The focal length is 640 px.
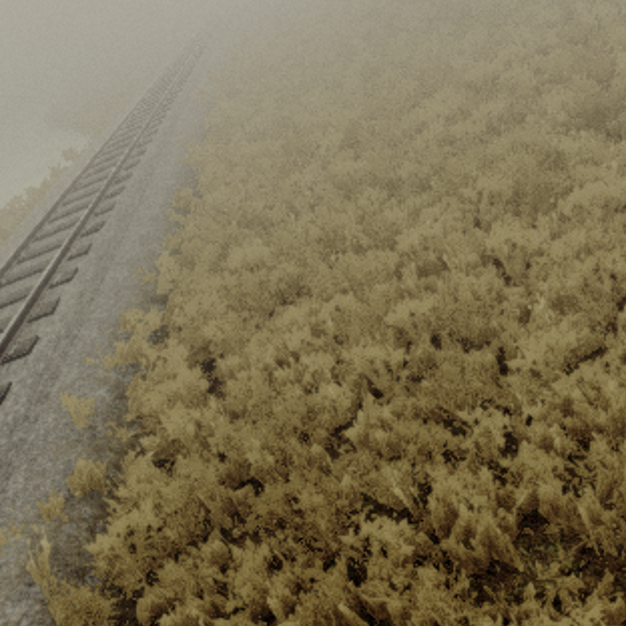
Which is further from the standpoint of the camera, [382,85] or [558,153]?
[382,85]

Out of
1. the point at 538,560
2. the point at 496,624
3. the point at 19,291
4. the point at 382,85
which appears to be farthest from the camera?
the point at 382,85

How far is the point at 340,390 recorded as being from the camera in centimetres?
603

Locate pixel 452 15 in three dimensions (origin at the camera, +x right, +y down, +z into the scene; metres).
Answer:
(3.84, -8.42, 20.03)

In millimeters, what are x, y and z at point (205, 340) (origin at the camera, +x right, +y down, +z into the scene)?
(-1375, 359, 7964)

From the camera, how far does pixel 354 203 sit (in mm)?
9827

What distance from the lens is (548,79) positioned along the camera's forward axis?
11.8 meters

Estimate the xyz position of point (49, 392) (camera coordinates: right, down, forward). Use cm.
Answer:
(-336, 101, 774)

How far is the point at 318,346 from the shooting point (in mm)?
7112

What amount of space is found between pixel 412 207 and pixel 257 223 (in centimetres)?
282

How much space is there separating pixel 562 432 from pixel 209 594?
297 cm

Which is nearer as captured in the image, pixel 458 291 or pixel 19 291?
pixel 458 291

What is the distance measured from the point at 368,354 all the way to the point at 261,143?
9.89m

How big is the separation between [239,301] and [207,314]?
692 millimetres

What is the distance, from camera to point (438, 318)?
22.7 feet

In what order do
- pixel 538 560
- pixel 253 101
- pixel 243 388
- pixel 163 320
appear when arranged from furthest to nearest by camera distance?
pixel 253 101, pixel 163 320, pixel 243 388, pixel 538 560

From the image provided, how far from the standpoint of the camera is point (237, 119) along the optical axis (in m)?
18.4

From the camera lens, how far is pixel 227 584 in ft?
15.7

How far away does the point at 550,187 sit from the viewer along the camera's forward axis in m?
8.12

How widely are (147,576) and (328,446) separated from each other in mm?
2008

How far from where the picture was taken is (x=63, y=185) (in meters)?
19.9

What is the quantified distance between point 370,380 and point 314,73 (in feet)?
48.0
